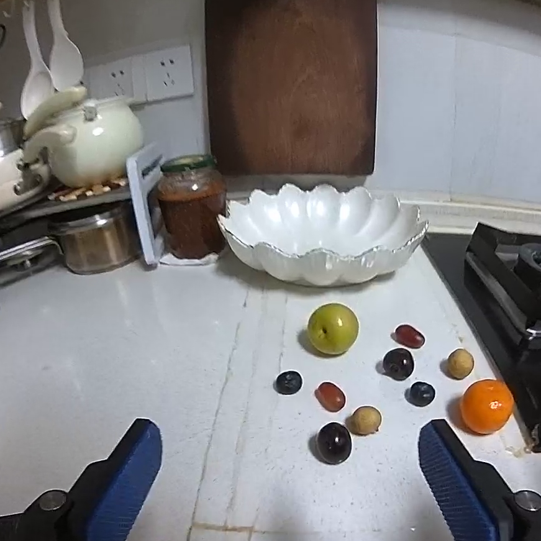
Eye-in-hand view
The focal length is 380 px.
Q1. Turn the image a quarter turn anticlockwise: which of the sauce jar @ (192, 207) or the green apple @ (333, 329) is then nearer the right-hand edge?
A1. the green apple

Q2. To get the green apple @ (333, 329) sharp after focusing on the sauce jar @ (192, 207), would the focus have to move farther out?
A2. no

Q3. To avoid crossing, the arm entering from the image's right edge should take which object, the sauce jar @ (192, 207) or the green apple @ (333, 329)?
A3. the green apple

Q4. Compared with the green apple @ (333, 329), does the sauce jar @ (192, 207) need the focus ring turned more toward minimum focus?
A4. no

Q5. If a gripper carried one of them right in front of its camera, which would leave more of the scene visible, the green apple @ (333, 329) or the sauce jar @ (192, 207)?
A5. the green apple

